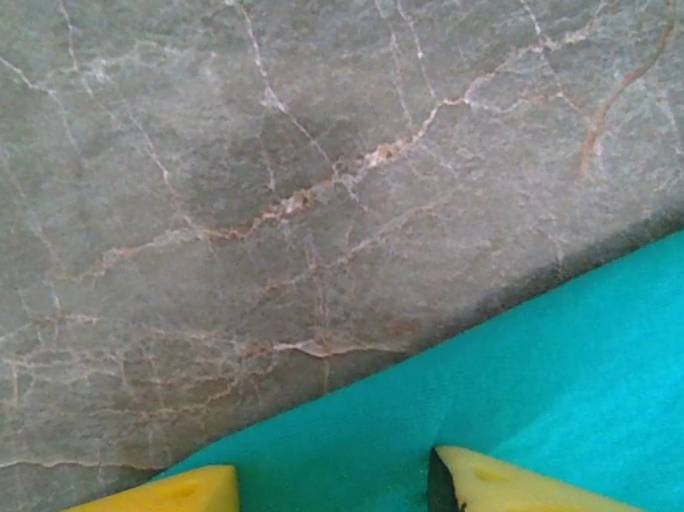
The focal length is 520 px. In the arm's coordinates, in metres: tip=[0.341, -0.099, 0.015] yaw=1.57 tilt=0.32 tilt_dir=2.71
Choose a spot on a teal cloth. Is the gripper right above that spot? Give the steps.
Teal cloth: at (614, 386)
Going straight down, the gripper lands at: (332, 474)
Offset right in the picture ≈ 0.054 m
Offset up in the picture ≈ 0.013 m
Picture right, in the arm's axes = (cos(yaw), sin(yaw)) = (cos(1.57), sin(1.57)) = (0.001, 1.000)
Picture up, in the arm's axes = (-sin(yaw), cos(yaw)) = (-1.000, 0.001)
Move = offset right × picture right + offset up × picture up = 0.054 × (0.001, 1.000) + 0.013 × (-1.000, 0.001) = (-0.013, 0.054) m
New position = tip + move = (0.341, -0.099) + (-0.013, 0.054) = (0.328, -0.045) m
Distance to move = √((-0.013)² + 0.054²) = 0.056 m
Lined up (within 0.02 m)? 0.056 ≥ 0.02, so no
